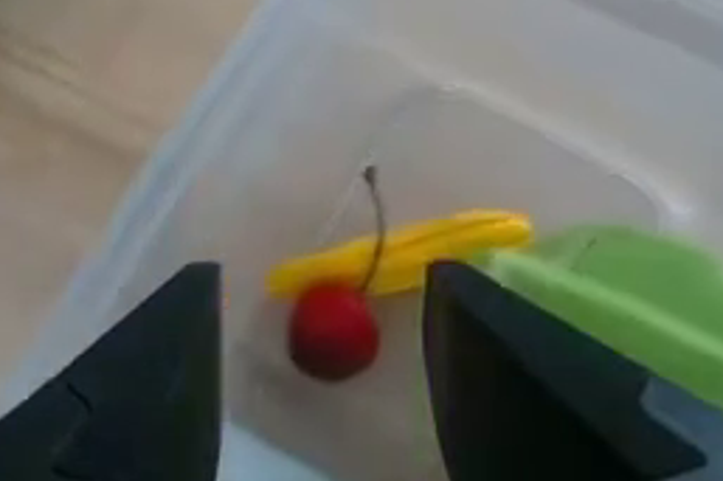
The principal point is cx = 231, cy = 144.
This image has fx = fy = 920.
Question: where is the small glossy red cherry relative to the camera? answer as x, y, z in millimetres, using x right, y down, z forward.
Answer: (22, 43, 219)

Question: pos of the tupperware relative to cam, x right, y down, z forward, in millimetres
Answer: (86, 7, 243)

